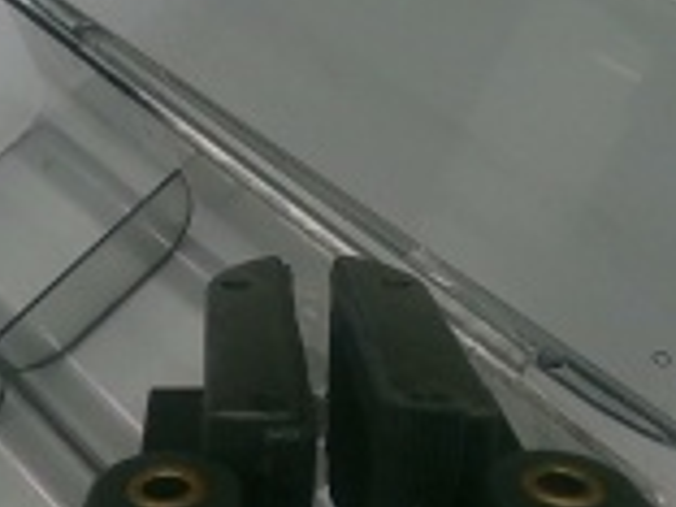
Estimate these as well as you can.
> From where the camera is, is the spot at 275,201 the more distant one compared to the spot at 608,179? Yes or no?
No
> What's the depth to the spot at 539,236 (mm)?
230 millimetres
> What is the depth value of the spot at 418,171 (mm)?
240 millimetres
